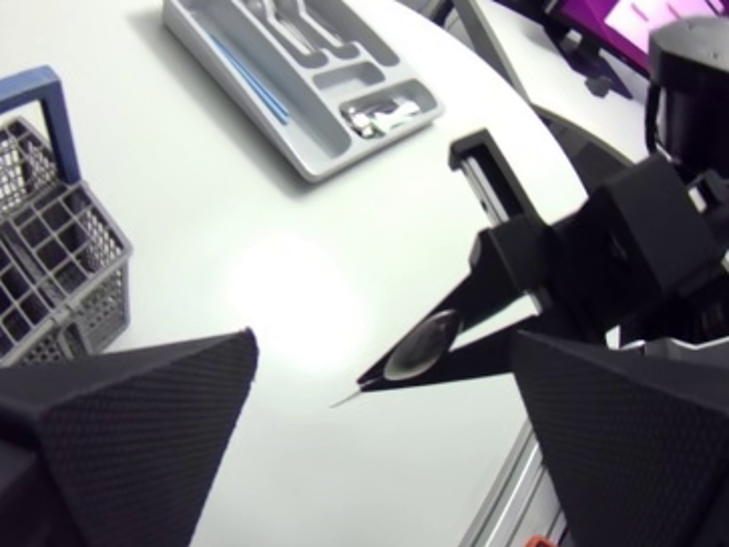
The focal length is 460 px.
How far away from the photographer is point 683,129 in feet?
0.476

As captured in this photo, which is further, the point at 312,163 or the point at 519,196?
the point at 312,163

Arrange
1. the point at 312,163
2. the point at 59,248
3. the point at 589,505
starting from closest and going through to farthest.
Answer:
the point at 589,505 < the point at 59,248 < the point at 312,163

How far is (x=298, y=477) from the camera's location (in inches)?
13.28

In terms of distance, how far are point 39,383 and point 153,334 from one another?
315 mm

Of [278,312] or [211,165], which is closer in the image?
[278,312]

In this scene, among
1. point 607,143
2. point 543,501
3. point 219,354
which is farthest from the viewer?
point 607,143

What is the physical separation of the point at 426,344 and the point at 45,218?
0.231 meters

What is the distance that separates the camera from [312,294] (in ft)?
1.387

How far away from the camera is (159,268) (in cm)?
36.8

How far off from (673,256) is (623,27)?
1276 mm

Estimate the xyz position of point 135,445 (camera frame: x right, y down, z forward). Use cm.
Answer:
(-3.8, 2.9, 6.5)

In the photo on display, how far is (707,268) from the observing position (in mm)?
110

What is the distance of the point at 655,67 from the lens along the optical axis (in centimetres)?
13.4

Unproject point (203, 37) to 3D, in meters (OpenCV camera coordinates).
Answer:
(-0.188, -0.265, 0.448)

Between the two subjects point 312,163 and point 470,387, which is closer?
point 470,387

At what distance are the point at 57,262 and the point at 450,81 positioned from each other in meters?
0.691

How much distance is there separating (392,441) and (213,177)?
1.000 ft

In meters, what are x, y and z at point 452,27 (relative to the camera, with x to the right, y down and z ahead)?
(0.307, -0.860, 1.410)

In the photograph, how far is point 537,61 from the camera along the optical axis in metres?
0.995

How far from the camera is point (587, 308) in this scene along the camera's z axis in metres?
0.163

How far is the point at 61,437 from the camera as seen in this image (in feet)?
0.156

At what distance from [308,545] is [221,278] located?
9.38 inches
